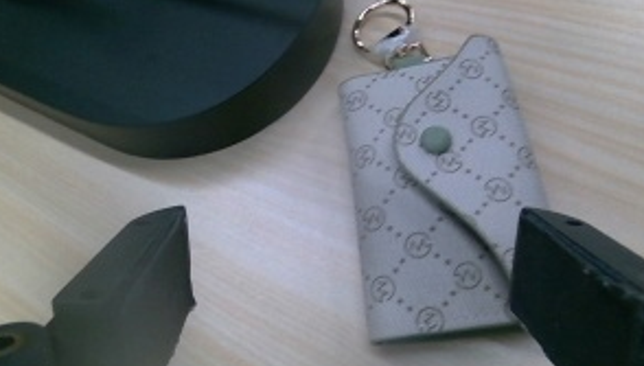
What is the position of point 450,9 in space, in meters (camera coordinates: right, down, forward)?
(0.058, -0.078, 0.220)

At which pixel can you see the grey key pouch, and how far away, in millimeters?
(437, 215), 159 millimeters

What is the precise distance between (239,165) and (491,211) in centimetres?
10.6

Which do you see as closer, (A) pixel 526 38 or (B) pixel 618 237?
(B) pixel 618 237

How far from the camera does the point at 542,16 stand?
0.689ft

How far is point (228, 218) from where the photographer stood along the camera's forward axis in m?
0.196

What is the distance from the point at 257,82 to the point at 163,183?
0.064m

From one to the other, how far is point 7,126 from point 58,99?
0.030 metres

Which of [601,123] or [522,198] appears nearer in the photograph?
[522,198]

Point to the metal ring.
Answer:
(386, 25)

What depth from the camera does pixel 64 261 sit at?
20.1 cm

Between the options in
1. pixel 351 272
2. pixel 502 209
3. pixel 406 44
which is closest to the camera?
pixel 502 209

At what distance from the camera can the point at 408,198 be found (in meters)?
0.163

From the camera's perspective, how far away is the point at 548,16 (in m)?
0.209

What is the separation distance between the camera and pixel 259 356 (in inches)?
6.74

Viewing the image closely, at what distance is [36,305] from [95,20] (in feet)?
0.501

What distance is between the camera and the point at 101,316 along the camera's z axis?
63mm

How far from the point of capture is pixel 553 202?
0.177 meters

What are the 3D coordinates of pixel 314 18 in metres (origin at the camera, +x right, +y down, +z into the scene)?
(-0.003, -0.065, 0.193)
